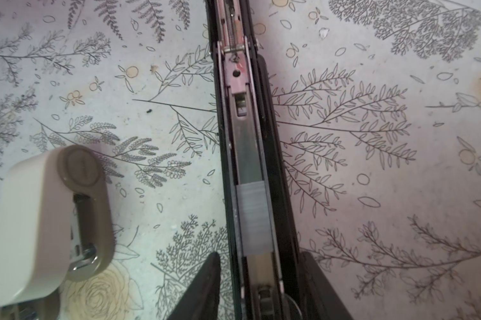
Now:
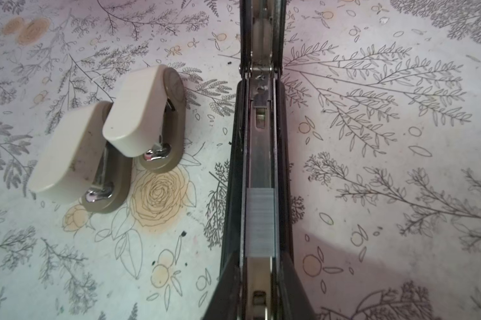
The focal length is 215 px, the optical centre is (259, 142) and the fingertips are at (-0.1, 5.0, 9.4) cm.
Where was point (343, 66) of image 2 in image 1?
[283, 102]
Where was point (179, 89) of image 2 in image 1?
[88, 167]
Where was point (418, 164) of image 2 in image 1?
[367, 217]
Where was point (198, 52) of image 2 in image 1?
[106, 98]
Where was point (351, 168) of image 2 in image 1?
[303, 233]
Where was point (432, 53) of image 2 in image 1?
[377, 76]
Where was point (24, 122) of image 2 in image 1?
out of view
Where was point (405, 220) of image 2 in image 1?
[359, 283]
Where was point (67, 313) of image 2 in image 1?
out of view
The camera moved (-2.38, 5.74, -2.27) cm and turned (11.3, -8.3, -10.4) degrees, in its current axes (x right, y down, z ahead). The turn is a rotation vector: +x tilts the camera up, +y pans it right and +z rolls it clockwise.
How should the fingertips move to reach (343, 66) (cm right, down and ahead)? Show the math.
Match in image 1: (283, 102)
Lens distortion: small
Without the rotation = (283, 102) rotated by (-11.3, 8.3, 10.4) degrees = (318, 152)
Shift in y = 152 − 66 = 86 px
Pixels from centre = 152 − 142 = 10 px
Depth = (focal length × move down − pixels from centre × move ahead) / shift = (215 × 5.74 − 10 × (-2.27)) / 86 = (1234.1 − (-22.7)) / 86 = 1256.8 / 86 = 14.6 cm
Right of the camera ≈ 5.6 cm
Down from the camera ≈ -4.8 cm
Offset = (right, down, depth) − fingertips = (5.6, -4.8, 14.6) − (-0.1, 5.0, 9.4) = (5.7, -9.8, 5.2) cm
Would closing now pinch that exact spot? no
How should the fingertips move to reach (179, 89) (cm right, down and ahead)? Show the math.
Match in image 1: (88, 167)
Lens distortion: small
Without the rotation = (88, 167) rotated by (-11.3, 8.3, 10.4) degrees = (125, 180)
Shift in y = 180 − 89 = 91 px
Pixels from centre = 180 − 142 = 38 px
Depth = (focal length × move down − pixels from centre × move ahead) / shift = (215 × 5.74 − 38 × (-2.27)) / 91 = (1234.1 − (-86.26)) / 91 = 1320.36 / 91 = 14.5 cm
Right of the camera ≈ -5.4 cm
Down from the camera ≈ -3.4 cm
Offset = (right, down, depth) − fingertips = (-5.4, -3.4, 14.5) − (-0.1, 5.0, 9.4) = (-5.3, -8.4, 5.1) cm
Would closing now pinch that exact spot? no
